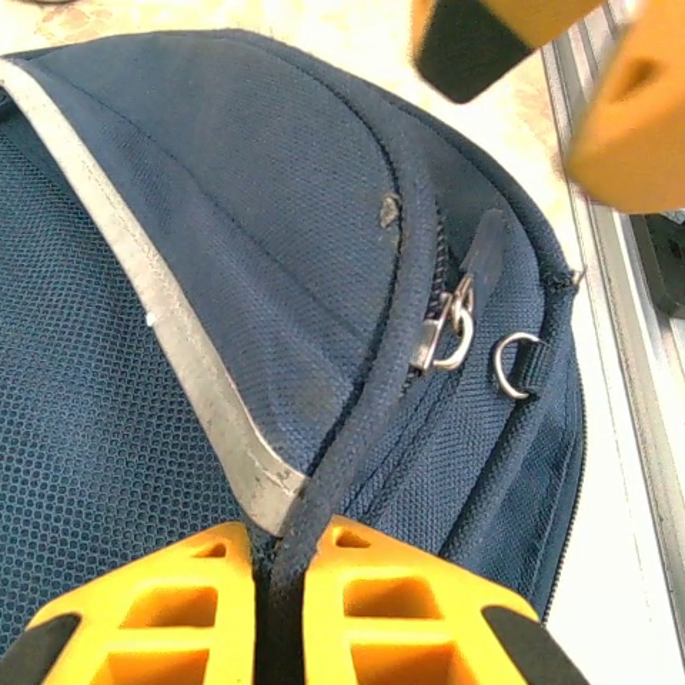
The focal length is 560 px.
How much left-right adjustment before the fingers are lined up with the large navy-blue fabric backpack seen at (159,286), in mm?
Just about 24 mm to the left.
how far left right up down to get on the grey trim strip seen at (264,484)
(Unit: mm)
1 mm to the left and 23 mm up should do it.
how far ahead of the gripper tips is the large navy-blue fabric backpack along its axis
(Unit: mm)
Around 40 mm to go.
